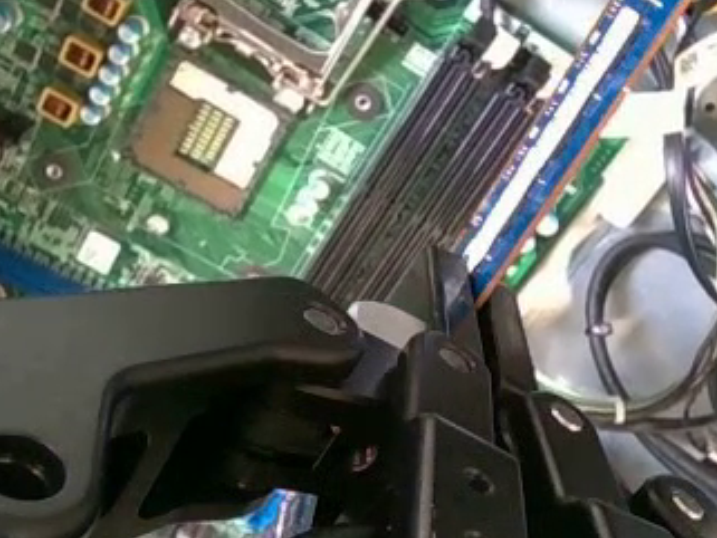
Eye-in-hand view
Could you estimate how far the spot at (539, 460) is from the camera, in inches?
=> 4.3 in
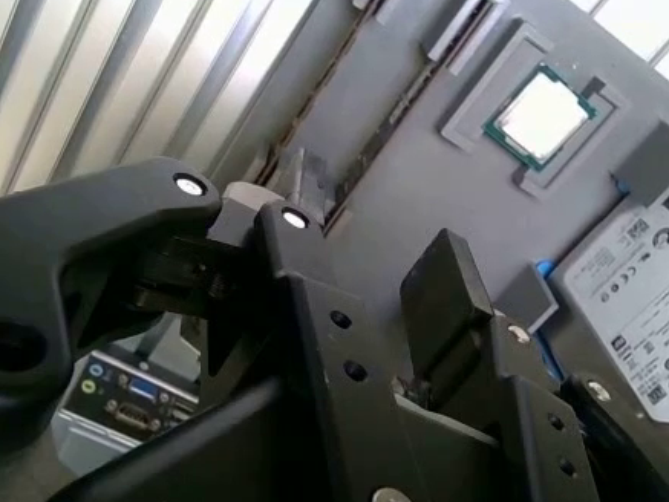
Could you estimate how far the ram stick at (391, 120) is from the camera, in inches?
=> 10.5 in
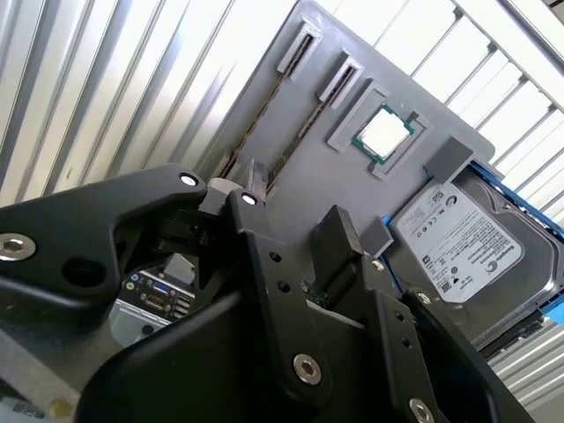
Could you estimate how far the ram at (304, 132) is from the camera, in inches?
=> 10.7 in
